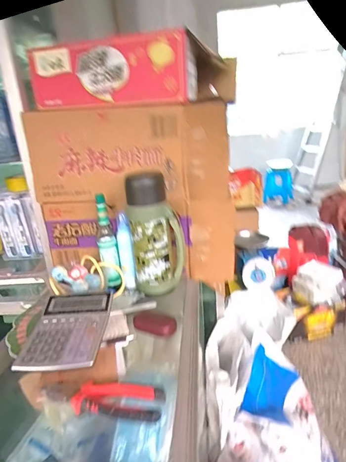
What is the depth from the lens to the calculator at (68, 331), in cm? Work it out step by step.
Edges: (12, 369), (112, 294)
True size across the view ≈ 23.6 cm
Size in the image = √((112 - 12)² + (369 - 294)²) = 125 px
Focal length ≈ 320 px
Distance from the camera = focal length × true size / size in the image = 320 × 23.6 / 125 = 60.4 cm
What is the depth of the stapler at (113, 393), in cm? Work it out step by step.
Edges: (70, 401), (160, 411)
True size across the view ≈ 13.2 cm
Size in the image = √((160 - 70)² + (411 - 401)²) = 91 px
Distance from the camera = focal length × true size / size in the image = 320 × 13.2 / 91 = 46.4 cm
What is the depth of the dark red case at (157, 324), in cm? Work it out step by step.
Edges: (133, 320), (176, 328)
True size across the view ≈ 8.6 cm
Size in the image = √((176 - 133)² + (328 - 320)²) = 44 px
Distance from the camera = focal length × true size / size in the image = 320 × 8.6 / 44 = 62.5 cm
